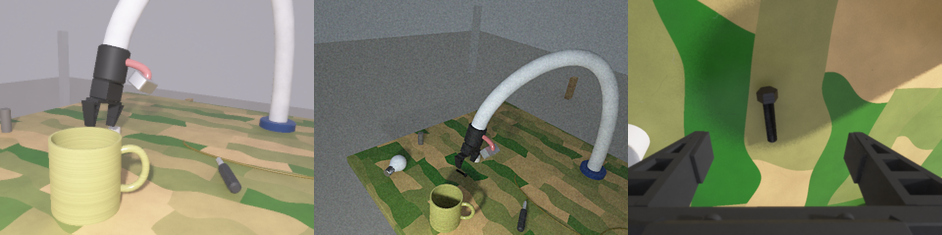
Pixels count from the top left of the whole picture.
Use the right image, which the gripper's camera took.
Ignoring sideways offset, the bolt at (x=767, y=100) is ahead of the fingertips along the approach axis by 0.036m.
